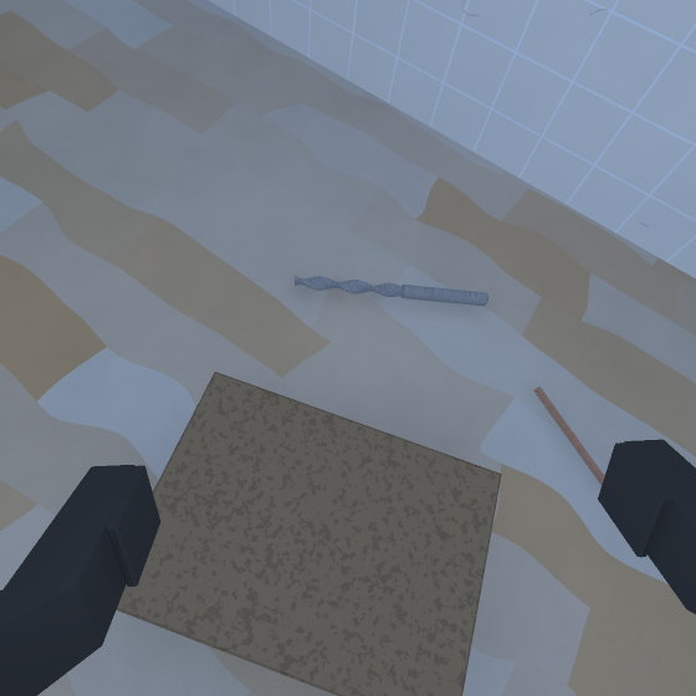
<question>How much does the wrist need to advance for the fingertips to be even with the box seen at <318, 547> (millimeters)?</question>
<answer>Approx. 22 mm.</answer>
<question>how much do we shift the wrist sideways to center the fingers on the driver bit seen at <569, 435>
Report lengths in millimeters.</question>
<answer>Best guess: 82 mm right.</answer>
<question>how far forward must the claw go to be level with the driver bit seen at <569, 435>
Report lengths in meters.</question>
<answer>Looks like 0.071 m.</answer>
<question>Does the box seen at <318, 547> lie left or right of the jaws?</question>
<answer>Left.</answer>
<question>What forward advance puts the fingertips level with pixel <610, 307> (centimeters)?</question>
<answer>12.2 cm from the fingertips.</answer>
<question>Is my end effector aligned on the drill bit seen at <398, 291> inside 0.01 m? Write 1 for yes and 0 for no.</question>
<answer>0</answer>
